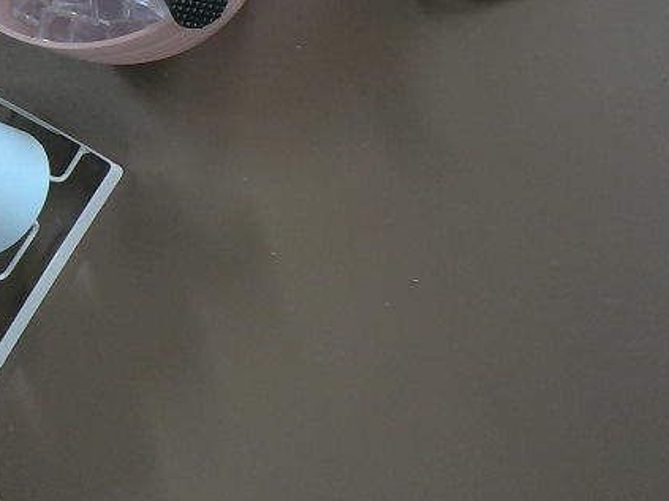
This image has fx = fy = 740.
camera range to the spot at (193, 357) = 46.3 centimeters
camera range to the spot at (516, 71) = 45.2 centimeters
camera range to the spot at (484, 449) = 42.4 centimeters
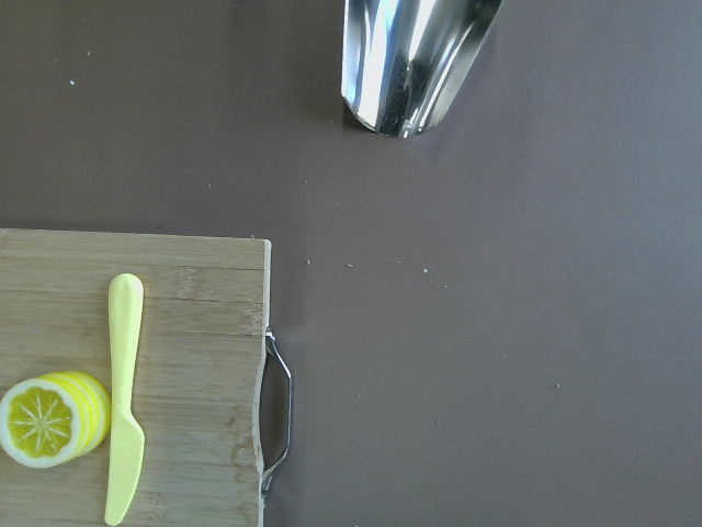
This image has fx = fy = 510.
camera range to the spot at (385, 482) = 35.3 centimeters
camera range to the spot at (24, 470) = 34.8 centimeters
camera range to the spot at (31, 114) = 35.4 centimeters
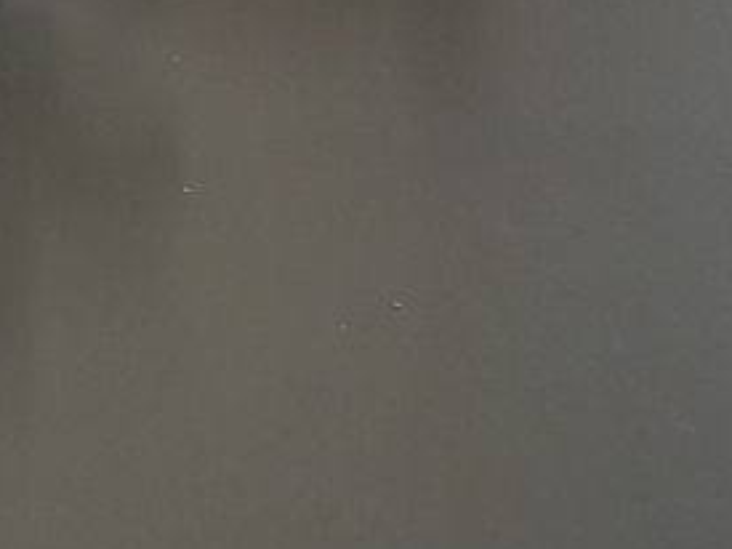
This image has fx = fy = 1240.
camera range to the spot at (153, 126) = 47.0 centimeters
camera range to the spot at (267, 441) = 45.2 centimeters
camera range to the spot at (493, 411) = 45.8 centimeters
